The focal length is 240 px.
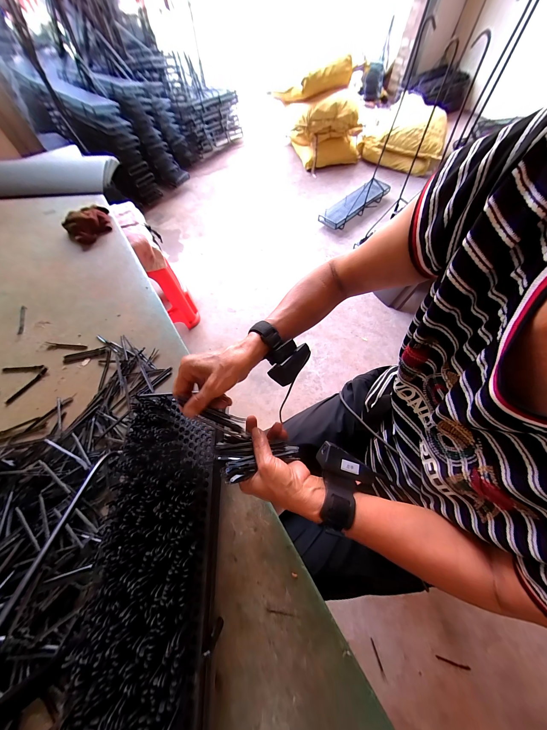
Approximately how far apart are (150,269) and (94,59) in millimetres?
1480

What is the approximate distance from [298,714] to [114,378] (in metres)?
0.572

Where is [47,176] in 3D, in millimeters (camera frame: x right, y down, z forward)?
(-752, -626, 798)

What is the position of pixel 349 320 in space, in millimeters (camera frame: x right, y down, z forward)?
(378, -220, 1197)

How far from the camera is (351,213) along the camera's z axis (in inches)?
60.28

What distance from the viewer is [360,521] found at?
26.8cm

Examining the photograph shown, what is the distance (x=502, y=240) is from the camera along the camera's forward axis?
0.568ft

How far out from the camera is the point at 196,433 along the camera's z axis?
14.42 inches

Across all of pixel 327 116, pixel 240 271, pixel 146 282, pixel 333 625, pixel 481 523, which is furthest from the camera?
pixel 327 116

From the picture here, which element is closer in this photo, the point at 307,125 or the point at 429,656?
the point at 429,656

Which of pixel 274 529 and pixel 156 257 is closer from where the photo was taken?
pixel 274 529

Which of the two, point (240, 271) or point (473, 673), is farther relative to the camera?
point (240, 271)

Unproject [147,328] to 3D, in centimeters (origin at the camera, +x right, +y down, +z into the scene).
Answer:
(-29.2, -8.6, 55.7)

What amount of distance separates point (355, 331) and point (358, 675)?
110.0cm

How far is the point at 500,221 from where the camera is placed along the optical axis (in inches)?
6.72

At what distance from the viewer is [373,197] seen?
1619mm

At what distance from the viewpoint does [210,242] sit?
150.5cm

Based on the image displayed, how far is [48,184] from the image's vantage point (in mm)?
806

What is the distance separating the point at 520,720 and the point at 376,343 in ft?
3.946

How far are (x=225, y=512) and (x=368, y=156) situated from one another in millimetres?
2606

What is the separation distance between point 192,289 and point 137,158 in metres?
0.788

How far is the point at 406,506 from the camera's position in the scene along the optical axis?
285 mm

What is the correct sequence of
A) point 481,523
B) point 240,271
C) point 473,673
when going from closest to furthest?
point 481,523 < point 473,673 < point 240,271
